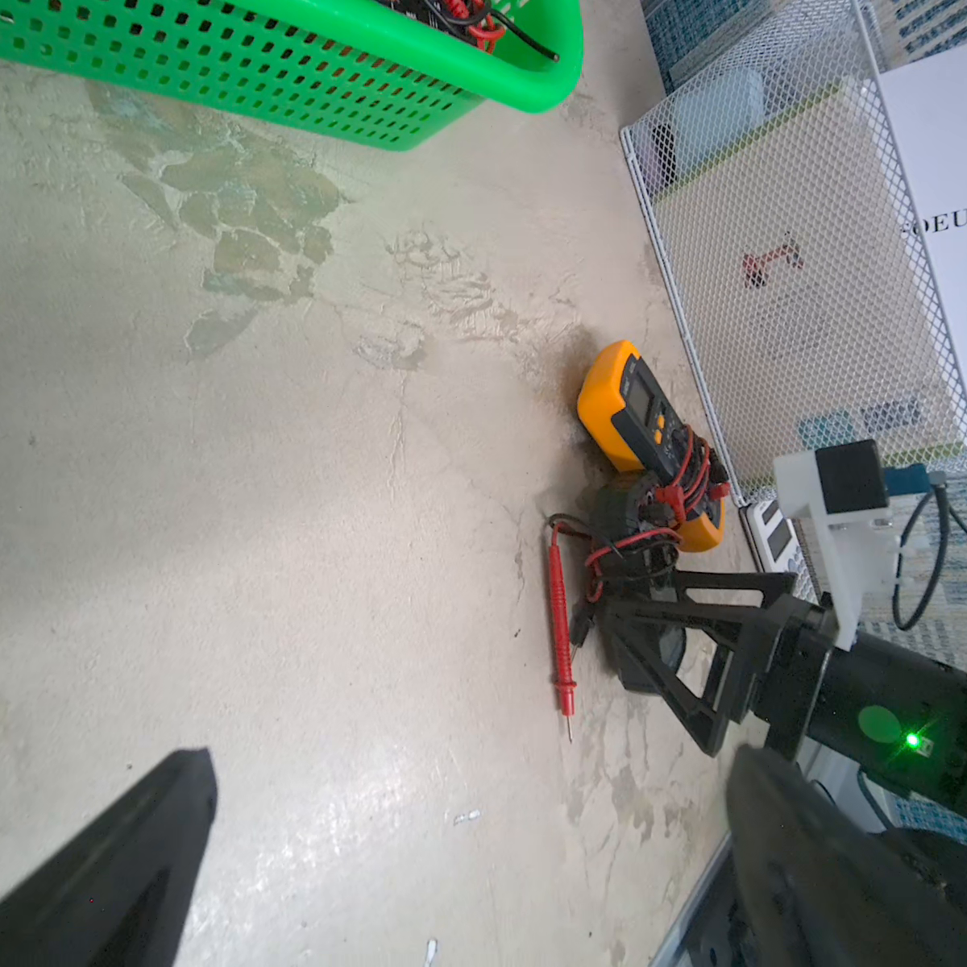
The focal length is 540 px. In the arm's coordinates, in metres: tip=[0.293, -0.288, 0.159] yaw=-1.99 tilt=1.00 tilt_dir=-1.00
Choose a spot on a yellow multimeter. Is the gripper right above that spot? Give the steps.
Yellow multimeter: pixel (625, 411)
Spot straight below the gripper: (223, 716)
Offset right in the image ≈ 0.198 m
Offset up in the image ≈ 0.153 m
Image right, in the arm's axes = (cos(yaw), sin(yaw)) = (cos(-1.99), sin(-1.99)) = (-0.407, -0.913)
Image up, in the arm's axes = (-sin(yaw), cos(yaw)) = (0.913, -0.407)
Move = offset right × image right + offset up × image up = 0.198 × (-0.407, -0.913) + 0.153 × (0.913, -0.407) = (0.059, -0.243) m
New position = tip + move = (0.293, -0.288) + (0.059, -0.243) = (0.352, -0.531) m
Length of the move = √(0.059² + (-0.243)²) = 0.250 m
Lined up (within 0.02 m)? 0.250 ≥ 0.02, so no
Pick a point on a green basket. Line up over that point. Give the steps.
Green basket: pixel (335, 68)
Spot straight below the gripper: (223, 716)
Offset right in the image ≈ -0.008 m (measured parallel to the ground, though from here the point appears right of the landing spot)
Offset up in the image ≈ 0.227 m
Image right, in the arm's axes = (cos(yaw), sin(yaw)) = (cos(-1.99), sin(-1.99)) = (-0.407, -0.913)
Image up, in the arm's axes = (-sin(yaw), cos(yaw)) = (0.913, -0.407)
Move = offset right × image right + offset up × image up = -0.008 × (-0.407, -0.913) + 0.227 × (0.913, -0.407) = (0.211, -0.085) m
New position = tip + move = (0.293, -0.288) + (0.211, -0.085) = (0.504, -0.373) m
Length of the move = √(0.211² + (-0.085)²) = 0.227 m
Lined up before moving (within 0.02 m)? 0.227 ≥ 0.02, so no
